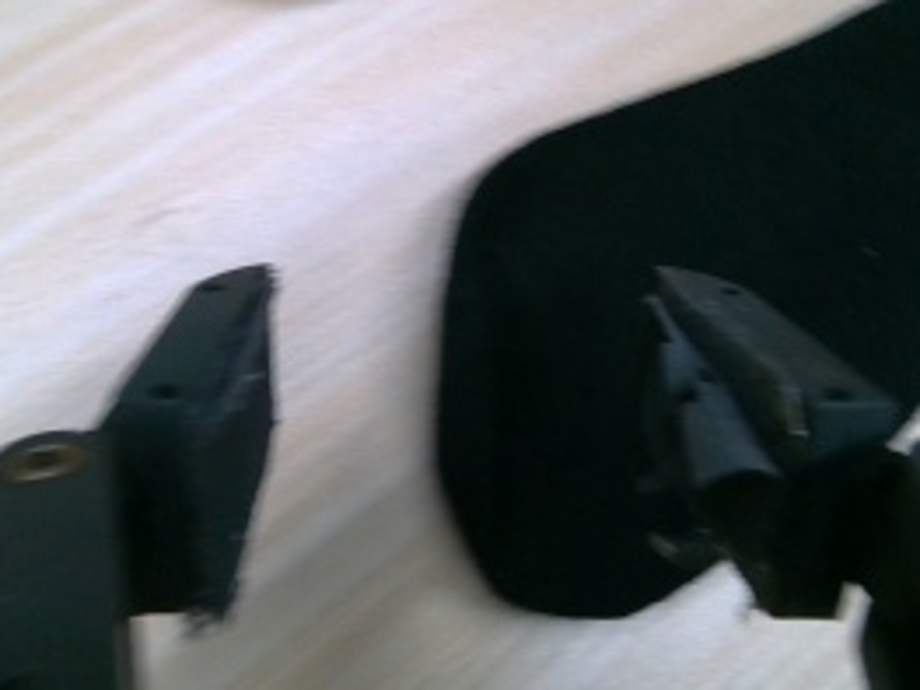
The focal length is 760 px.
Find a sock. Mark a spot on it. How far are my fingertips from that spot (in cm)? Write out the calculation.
Where the fingertips would meet: at (460, 338), depth ≈ 11.4 cm
Sock: at (886, 176), depth ≈ 16.5 cm
Ahead = object depth - fingertip depth = 16.5 - 11.4 = 5.1 cm
Right of the fingertips ≈ 9.8 cm
Down from the fingertips ≈ -3.2 cm
Total distance = √(ahead² + right² + down²) = √(5.1² + 9.8² + (-3.2)²) = 11.5 cm
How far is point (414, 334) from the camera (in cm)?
13.9
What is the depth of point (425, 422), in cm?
13.4
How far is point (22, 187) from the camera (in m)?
0.140
